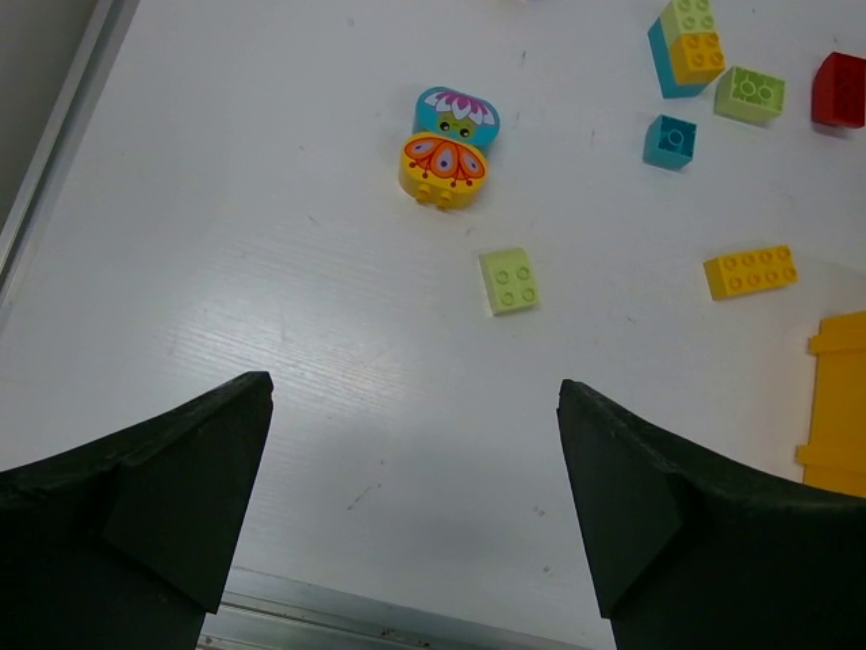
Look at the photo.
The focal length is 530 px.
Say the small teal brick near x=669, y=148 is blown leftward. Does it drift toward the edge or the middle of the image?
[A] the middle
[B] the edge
[A]
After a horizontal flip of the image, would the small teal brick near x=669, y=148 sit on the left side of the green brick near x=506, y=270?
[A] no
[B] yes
[B]
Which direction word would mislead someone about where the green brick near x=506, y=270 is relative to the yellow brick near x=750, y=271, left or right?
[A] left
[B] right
[B]
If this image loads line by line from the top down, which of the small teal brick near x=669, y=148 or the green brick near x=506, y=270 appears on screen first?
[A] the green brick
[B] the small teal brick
[B]
